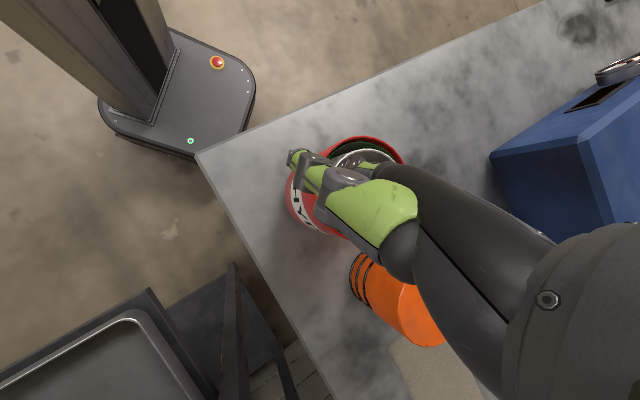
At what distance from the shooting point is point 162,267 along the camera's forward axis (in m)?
1.05

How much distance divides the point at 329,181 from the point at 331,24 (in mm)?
1471

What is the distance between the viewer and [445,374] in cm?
40.3

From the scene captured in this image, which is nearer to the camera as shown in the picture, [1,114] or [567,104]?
[567,104]

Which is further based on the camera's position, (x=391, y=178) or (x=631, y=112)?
(x=631, y=112)

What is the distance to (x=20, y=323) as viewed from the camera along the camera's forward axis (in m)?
0.91

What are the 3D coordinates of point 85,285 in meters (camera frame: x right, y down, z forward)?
(-0.875, 0.319, 0.971)

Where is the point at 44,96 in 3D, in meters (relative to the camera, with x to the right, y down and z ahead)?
(-0.993, -0.373, 0.937)

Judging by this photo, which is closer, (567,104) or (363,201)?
(363,201)

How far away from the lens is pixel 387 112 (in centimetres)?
37.6

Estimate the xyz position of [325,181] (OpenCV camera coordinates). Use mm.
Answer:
(2, -8, 114)

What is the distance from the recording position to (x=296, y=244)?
33.1cm

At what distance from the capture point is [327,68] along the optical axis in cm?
129.0

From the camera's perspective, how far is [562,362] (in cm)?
4.0

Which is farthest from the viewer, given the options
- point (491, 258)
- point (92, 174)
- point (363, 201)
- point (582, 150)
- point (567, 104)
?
point (92, 174)

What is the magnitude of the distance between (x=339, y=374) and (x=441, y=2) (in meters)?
1.94

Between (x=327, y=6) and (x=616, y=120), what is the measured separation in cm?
133.1

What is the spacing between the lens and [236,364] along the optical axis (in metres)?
0.41

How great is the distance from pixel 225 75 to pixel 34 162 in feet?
2.46

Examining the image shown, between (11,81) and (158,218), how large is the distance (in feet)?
2.18

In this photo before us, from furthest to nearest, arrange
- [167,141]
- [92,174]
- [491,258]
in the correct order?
[92,174] > [167,141] > [491,258]

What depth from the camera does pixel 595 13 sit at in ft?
1.77

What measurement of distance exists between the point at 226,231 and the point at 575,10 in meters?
1.22
